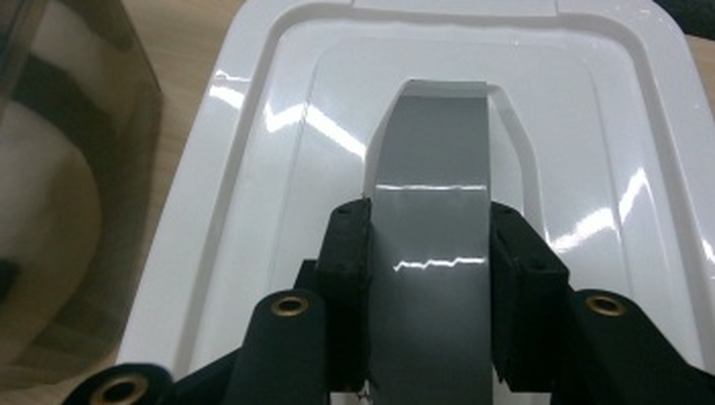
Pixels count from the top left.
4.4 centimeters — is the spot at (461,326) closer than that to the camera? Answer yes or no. no
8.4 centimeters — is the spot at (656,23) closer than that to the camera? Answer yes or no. no
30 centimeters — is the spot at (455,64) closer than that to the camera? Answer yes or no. yes
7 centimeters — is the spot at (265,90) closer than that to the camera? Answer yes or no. no
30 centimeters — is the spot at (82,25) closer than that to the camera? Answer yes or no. yes
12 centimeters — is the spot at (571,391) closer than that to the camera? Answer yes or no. yes
